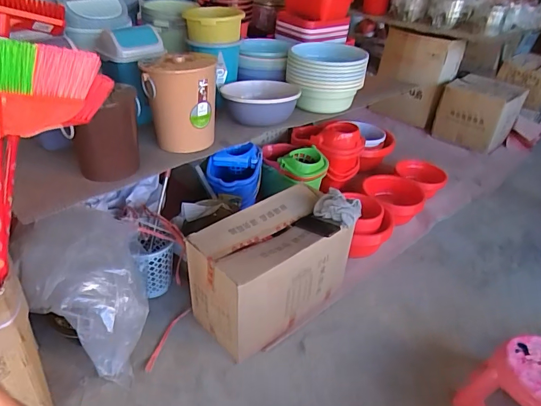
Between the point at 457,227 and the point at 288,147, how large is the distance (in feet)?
3.31

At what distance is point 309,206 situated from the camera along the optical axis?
158.8 centimetres

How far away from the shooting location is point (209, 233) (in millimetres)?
1397

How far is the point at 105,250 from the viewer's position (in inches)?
51.51

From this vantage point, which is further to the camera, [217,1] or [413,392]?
[217,1]

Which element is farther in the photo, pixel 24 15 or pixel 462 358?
pixel 462 358

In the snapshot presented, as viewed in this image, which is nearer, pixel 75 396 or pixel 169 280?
pixel 75 396

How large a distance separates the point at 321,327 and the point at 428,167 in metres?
1.37

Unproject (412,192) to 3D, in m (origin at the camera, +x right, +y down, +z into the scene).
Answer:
(0.783, -0.057, 2.314)

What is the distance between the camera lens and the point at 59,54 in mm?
801

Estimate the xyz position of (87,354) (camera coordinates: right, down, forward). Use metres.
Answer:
(-0.628, 0.519, 1.337)

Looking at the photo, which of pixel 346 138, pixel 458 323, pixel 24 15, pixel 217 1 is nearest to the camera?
pixel 24 15

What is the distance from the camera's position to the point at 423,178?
8.099 feet

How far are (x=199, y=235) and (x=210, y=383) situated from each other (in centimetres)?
53.9

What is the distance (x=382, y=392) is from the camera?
4.571 ft

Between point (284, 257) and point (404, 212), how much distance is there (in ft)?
3.11

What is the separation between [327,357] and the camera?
148.3 centimetres

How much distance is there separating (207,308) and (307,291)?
0.38 metres

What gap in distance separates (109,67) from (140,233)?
642 mm

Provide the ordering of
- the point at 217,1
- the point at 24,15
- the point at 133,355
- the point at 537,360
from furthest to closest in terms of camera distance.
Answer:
the point at 217,1 → the point at 133,355 → the point at 537,360 → the point at 24,15

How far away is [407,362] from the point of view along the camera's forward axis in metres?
1.50

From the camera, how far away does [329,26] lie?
6.510ft

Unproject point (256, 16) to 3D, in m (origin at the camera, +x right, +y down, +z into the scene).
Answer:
(-0.081, -1.031, 2.236)
